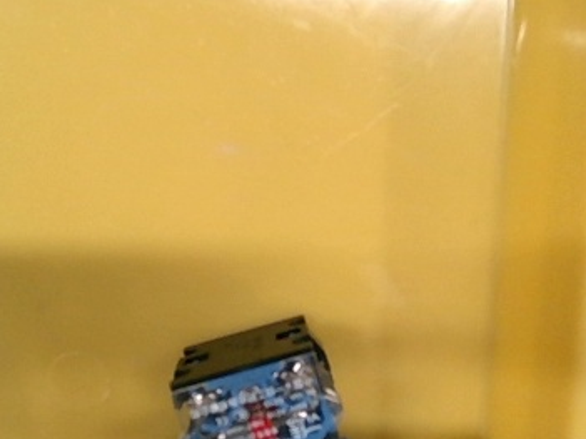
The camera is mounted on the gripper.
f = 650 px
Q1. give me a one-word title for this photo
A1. electronics

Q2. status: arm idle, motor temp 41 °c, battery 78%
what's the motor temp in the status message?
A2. 41 °c

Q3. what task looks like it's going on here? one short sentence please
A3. it may be picking up a small electronic part, but no gripper is in view so it's hard to be sure.

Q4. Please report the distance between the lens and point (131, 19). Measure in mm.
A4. 152

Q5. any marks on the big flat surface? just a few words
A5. faint scuffs and light scratches

